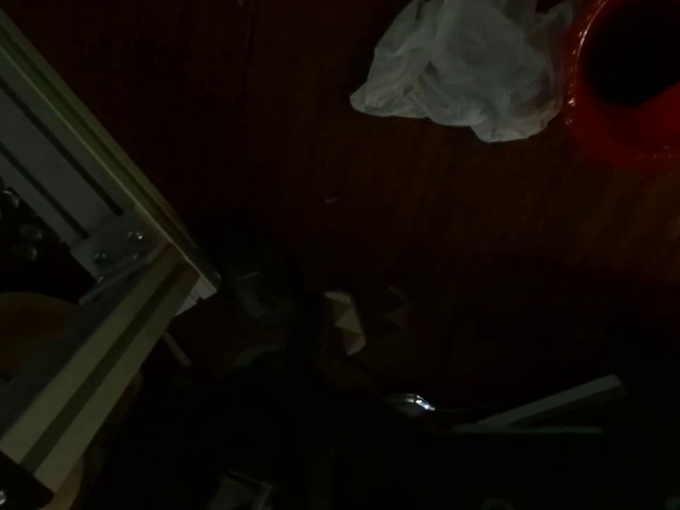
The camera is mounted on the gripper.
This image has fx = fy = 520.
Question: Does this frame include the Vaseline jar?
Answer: no

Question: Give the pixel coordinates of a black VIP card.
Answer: not in this picture

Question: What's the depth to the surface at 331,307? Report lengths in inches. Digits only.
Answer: 19.2

